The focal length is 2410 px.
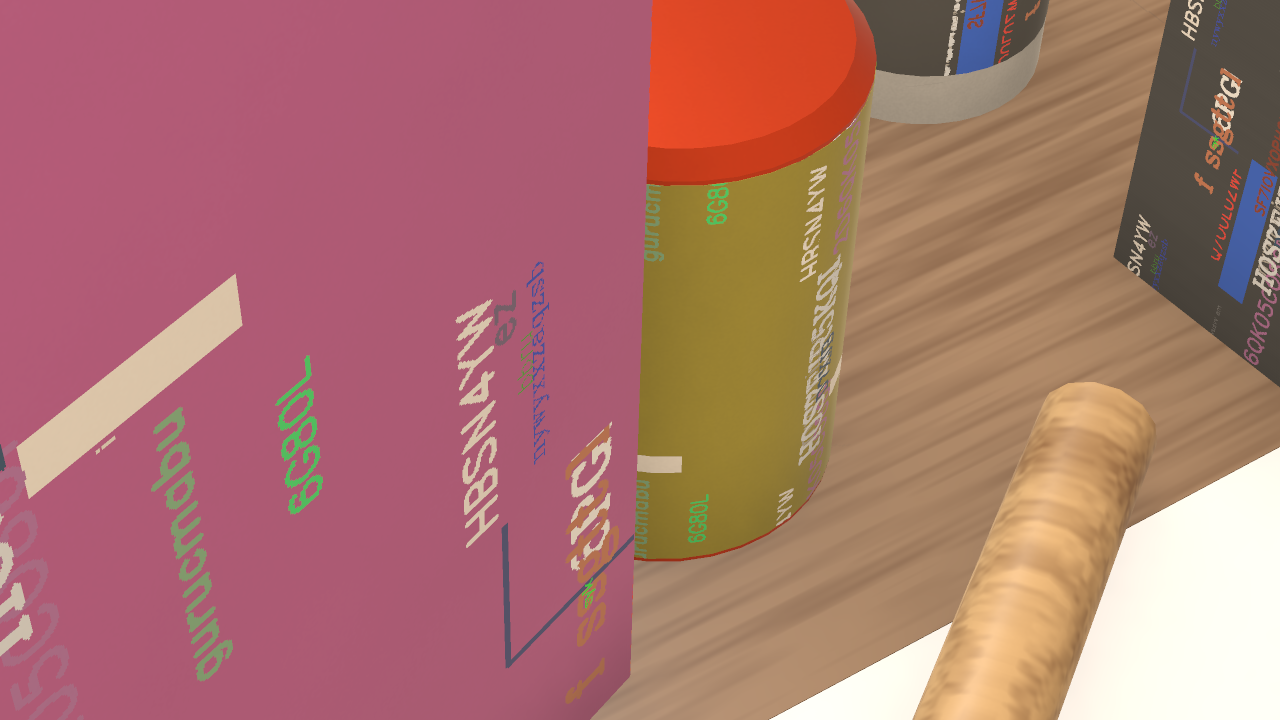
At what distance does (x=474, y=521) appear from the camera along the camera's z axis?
0.383 meters

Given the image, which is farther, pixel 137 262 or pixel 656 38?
pixel 656 38

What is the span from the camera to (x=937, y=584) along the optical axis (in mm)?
490

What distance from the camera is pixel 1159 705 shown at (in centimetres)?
47.0

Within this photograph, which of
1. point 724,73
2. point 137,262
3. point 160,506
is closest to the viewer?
point 137,262

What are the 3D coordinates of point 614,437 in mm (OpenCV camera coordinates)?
(-4, 13, 413)

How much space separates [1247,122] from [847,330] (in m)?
0.098

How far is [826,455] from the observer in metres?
0.500

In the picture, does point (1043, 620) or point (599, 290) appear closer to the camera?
point (599, 290)

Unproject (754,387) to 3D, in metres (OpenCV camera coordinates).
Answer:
(0.022, 0.005, 0.456)

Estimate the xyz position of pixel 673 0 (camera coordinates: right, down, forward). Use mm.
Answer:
(6, -66, 443)

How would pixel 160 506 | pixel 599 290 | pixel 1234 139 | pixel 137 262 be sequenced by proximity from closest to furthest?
pixel 137 262
pixel 160 506
pixel 599 290
pixel 1234 139

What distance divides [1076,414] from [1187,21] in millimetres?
87

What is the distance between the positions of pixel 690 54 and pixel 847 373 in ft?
0.394

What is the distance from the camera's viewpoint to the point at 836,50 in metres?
0.434

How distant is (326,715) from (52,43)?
5.88 inches

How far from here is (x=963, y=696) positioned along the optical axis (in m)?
0.439

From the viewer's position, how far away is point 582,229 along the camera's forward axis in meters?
0.368

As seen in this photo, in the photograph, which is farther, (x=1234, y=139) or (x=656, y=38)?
(x=1234, y=139)

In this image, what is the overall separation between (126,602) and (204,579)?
1.5cm

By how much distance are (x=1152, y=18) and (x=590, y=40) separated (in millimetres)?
314

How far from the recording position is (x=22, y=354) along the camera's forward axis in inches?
10.58

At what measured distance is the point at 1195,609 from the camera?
487mm
